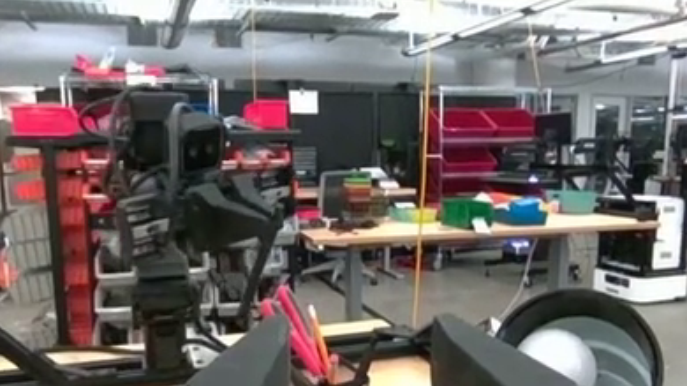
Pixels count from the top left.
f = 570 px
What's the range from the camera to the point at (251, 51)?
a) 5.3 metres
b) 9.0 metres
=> a
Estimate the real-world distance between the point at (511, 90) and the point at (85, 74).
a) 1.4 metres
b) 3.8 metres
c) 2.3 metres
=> b
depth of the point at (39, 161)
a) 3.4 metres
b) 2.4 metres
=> b
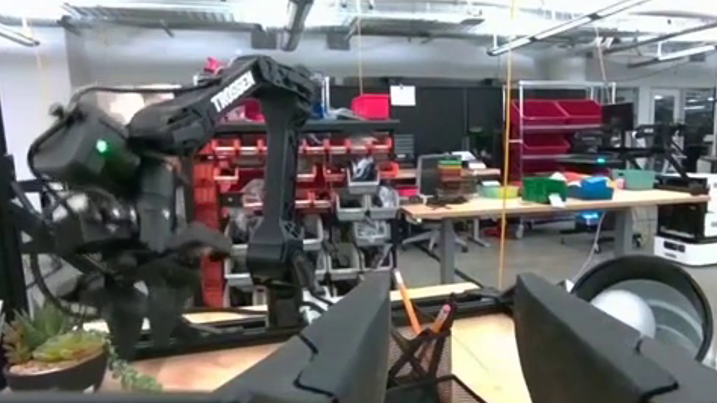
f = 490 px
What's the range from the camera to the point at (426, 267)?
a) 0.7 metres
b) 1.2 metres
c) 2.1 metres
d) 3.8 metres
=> d
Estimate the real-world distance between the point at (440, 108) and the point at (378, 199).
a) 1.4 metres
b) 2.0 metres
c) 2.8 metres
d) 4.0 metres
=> c
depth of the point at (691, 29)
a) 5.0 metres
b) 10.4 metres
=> a
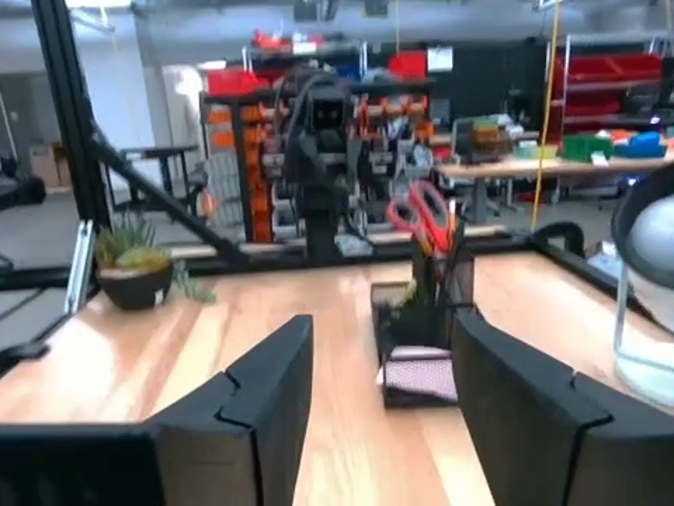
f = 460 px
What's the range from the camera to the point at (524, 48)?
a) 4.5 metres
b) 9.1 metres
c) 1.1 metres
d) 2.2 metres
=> a
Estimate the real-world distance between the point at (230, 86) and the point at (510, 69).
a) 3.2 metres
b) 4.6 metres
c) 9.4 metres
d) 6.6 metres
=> a
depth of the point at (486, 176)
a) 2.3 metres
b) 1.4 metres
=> a
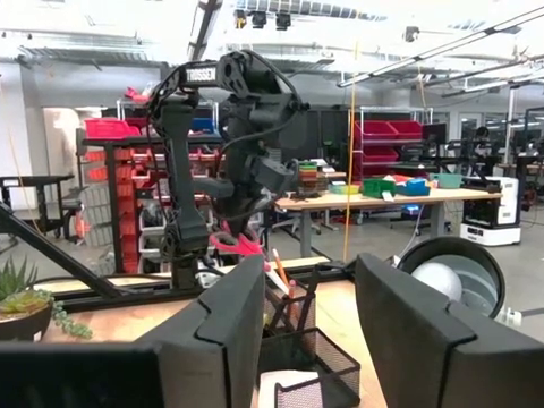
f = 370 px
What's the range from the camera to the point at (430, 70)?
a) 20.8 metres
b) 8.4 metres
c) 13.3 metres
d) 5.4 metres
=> d
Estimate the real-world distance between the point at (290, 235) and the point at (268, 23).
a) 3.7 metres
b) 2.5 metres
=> b
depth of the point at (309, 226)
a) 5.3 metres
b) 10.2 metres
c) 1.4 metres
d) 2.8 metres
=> d
